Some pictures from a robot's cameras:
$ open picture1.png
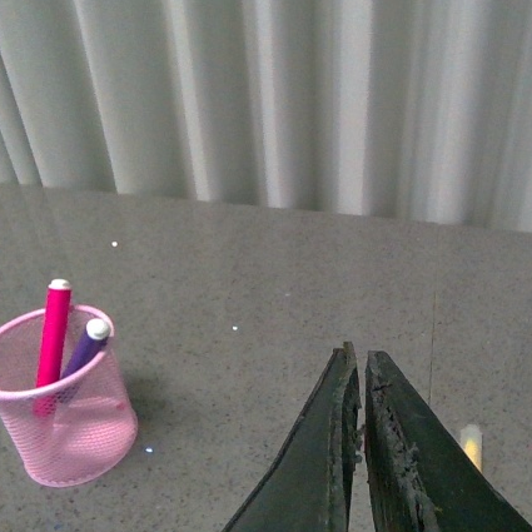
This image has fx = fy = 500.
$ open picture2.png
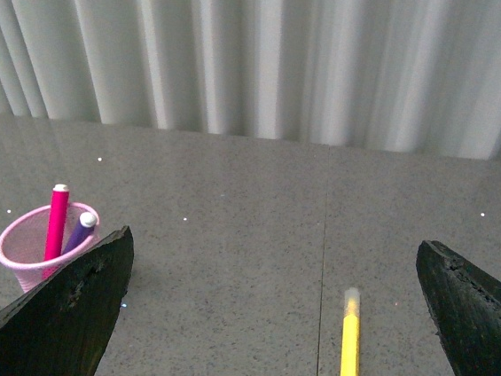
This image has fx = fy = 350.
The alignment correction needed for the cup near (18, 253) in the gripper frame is 8.8 in to the left and 6.5 in down.
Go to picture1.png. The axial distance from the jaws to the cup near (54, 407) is 5.5 in.
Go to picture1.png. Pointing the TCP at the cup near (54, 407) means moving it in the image down.
